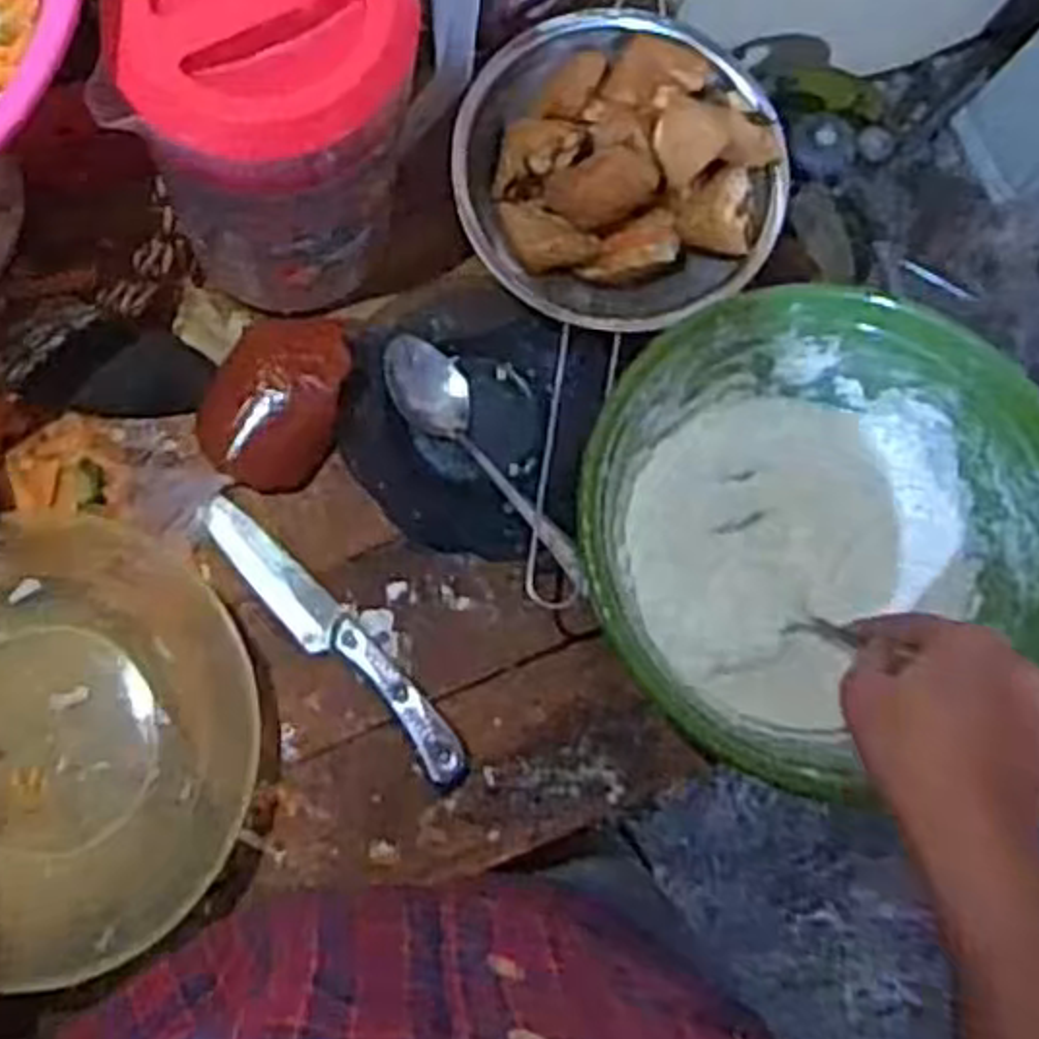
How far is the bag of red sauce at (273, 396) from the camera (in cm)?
67.6
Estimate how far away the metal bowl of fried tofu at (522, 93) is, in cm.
66.6
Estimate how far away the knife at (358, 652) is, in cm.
65.3
